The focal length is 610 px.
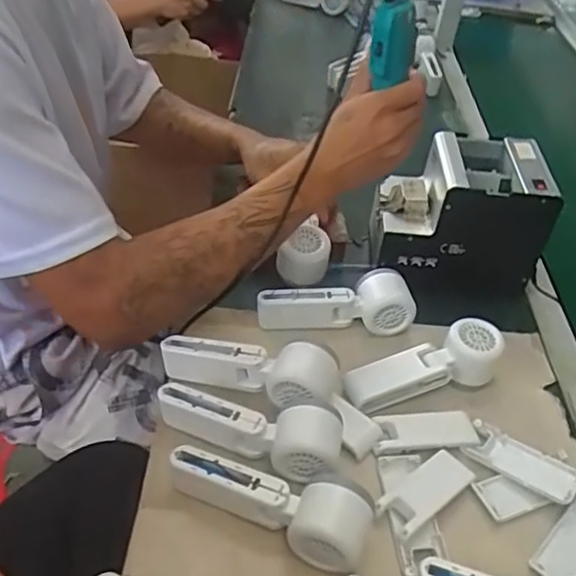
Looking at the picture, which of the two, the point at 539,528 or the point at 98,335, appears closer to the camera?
the point at 539,528

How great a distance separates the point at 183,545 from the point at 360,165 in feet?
1.301

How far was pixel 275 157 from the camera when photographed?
752 mm

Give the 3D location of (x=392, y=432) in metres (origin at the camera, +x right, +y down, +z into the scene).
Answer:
(0.099, 0.138, 0.576)

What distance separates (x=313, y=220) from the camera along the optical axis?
726 mm

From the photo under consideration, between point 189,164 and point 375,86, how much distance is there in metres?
0.415

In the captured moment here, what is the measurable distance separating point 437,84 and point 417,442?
2.599ft

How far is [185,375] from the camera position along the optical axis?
1.942 ft

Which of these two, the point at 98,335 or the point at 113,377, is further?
the point at 113,377

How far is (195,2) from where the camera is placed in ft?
4.271

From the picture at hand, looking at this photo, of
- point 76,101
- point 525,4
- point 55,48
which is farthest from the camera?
point 525,4

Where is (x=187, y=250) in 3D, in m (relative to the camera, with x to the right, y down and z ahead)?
(-0.094, -0.034, 0.568)

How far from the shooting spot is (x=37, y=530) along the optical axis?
560mm

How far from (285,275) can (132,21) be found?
36.07 inches

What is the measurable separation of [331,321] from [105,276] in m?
0.250

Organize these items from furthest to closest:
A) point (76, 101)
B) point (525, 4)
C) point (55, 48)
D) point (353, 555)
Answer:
point (525, 4) → point (76, 101) → point (55, 48) → point (353, 555)

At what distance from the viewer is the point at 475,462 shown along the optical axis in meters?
0.561

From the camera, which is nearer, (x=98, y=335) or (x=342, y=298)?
(x=98, y=335)

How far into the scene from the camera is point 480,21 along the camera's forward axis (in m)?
1.519

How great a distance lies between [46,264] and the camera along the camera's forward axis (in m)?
0.531

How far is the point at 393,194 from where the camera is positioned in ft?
2.422

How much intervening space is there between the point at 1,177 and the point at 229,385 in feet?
0.883

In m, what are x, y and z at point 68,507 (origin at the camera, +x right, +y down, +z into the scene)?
(-0.210, 0.210, 0.575)
